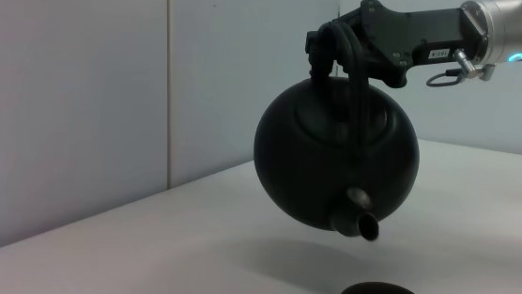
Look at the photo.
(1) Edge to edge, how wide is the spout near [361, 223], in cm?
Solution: 1.6 cm
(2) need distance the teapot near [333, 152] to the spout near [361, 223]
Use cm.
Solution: 5.1 cm
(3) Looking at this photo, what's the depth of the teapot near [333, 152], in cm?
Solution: 39.1 cm
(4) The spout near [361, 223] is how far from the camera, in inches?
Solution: 14.5 in
